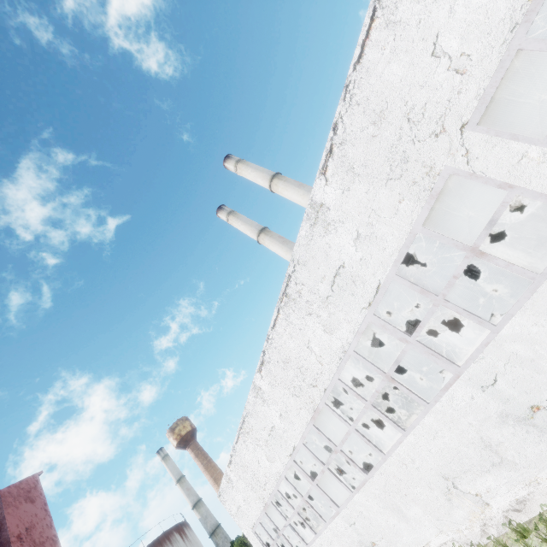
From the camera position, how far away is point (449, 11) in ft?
16.2

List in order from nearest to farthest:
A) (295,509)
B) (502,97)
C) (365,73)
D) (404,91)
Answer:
(404,91) < (365,73) < (295,509) < (502,97)

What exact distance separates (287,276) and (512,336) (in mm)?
5682

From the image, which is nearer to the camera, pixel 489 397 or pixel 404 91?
pixel 404 91

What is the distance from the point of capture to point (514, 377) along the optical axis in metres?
5.72

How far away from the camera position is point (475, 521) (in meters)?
7.05

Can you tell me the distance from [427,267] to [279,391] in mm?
14397

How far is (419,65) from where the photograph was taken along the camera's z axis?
5.41 metres

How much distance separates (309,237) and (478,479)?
24.4 ft

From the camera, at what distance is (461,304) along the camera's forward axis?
1195cm

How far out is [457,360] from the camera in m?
12.4

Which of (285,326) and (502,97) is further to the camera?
(502,97)

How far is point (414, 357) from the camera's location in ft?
66.5

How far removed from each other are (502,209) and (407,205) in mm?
1694

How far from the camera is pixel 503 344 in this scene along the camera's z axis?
5703mm

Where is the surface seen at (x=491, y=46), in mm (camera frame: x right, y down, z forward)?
(3759, -3922, 4727)

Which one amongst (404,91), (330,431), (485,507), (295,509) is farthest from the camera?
(330,431)

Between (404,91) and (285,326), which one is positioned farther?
(285,326)

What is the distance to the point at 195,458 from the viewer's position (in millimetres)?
77375

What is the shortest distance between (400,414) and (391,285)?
10.6m

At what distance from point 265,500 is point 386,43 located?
59.3 ft

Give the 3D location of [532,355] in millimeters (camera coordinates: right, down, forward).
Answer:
(5161, 1624, 5441)

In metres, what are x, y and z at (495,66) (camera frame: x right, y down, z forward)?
(3.86, -3.60, 4.75)
